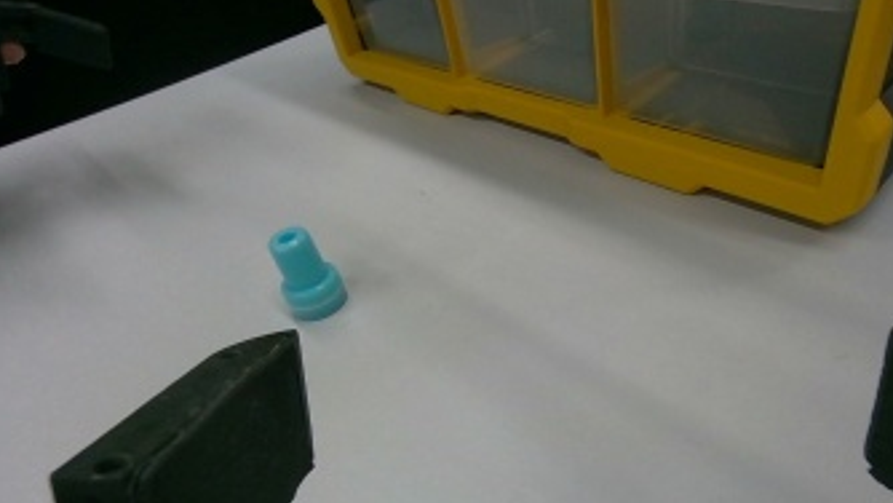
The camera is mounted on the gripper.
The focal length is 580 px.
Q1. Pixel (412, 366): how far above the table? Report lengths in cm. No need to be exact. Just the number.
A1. 0

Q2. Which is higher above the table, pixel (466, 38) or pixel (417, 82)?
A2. pixel (466, 38)

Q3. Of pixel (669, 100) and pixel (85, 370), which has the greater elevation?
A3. pixel (669, 100)

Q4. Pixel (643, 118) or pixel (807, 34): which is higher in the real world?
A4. pixel (807, 34)

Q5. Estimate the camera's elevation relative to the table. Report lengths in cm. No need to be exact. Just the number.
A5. 16

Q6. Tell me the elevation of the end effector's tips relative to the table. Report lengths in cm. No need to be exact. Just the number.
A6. 8

